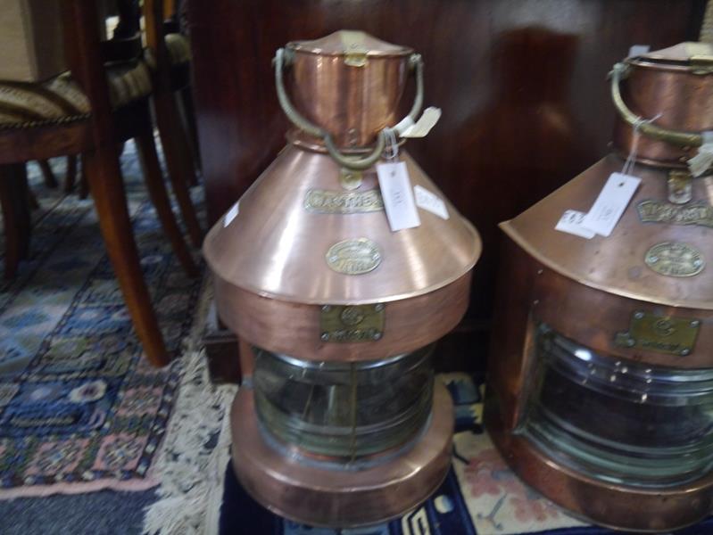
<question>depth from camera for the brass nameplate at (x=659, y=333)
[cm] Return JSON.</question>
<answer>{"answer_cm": 87.7}</answer>
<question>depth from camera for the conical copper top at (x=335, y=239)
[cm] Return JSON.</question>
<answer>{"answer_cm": 87.4}</answer>
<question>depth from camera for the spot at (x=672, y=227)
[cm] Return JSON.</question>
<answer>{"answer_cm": 89.5}</answer>
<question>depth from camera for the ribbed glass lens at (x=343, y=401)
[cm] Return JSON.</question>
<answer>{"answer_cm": 101.1}</answer>
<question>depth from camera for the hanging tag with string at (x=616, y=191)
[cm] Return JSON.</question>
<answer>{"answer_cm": 92.7}</answer>
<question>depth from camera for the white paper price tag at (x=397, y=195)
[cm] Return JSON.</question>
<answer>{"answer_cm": 90.4}</answer>
